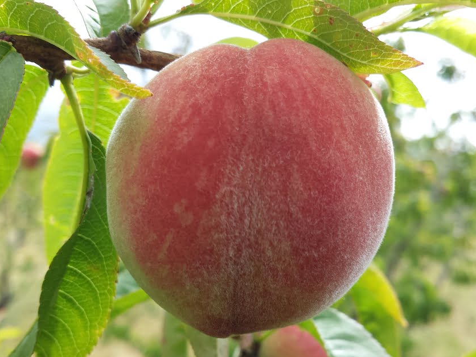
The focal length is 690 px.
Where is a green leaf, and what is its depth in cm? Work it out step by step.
Pixel: (73, 156)
Edge pixels: (48, 258), (99, 79)
Size in pixels = sqrt((99 - 48)**2 + (258 - 79)**2) = 186 px
Physical size ~ 6.3 cm
Distance = focal length * physical size / size in pixels = 690 * 6.3 / 186 = 23.4 cm
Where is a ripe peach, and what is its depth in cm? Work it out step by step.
Pixel: (249, 184)
Edge pixels: (158, 303), (343, 66)
Size in pixels = sqrt((343 - 158)**2 + (303 - 66)**2) = 301 px
Physical size ~ 6.9 cm
Distance = focal length * physical size / size in pixels = 690 * 6.9 / 301 = 15.8 cm
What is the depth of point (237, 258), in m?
0.16
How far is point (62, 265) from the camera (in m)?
0.18
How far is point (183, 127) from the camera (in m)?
0.16
